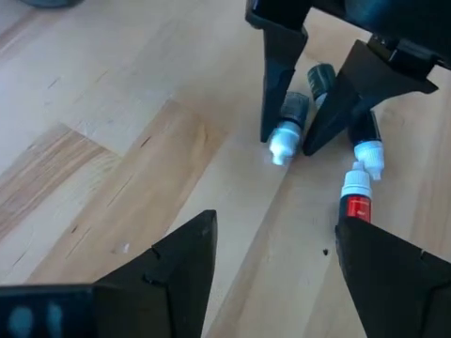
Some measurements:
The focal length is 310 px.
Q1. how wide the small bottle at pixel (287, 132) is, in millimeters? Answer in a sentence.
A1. The true width of the small bottle at pixel (287, 132) is 17 millimeters.

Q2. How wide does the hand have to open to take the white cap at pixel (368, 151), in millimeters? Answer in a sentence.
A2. From the image, the width of the white cap at pixel (368, 151) is estimated at 18 millimeters.

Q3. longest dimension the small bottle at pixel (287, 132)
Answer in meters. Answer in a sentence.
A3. Along its longest axis, the small bottle at pixel (287, 132) measures 0.05 meters.

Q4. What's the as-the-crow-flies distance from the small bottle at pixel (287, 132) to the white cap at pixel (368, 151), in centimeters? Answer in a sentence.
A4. The real-world distance between the small bottle at pixel (287, 132) and the white cap at pixel (368, 151) is approximately 6 centimeters.

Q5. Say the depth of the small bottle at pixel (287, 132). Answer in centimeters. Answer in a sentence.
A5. Relative to the camera, the small bottle at pixel (287, 132) sits at a depth of 19 centimeters.

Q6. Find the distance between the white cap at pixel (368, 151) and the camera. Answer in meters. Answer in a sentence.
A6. From the viewpoint of this photo, the white cap at pixel (368, 151) is 0.20 meters away.

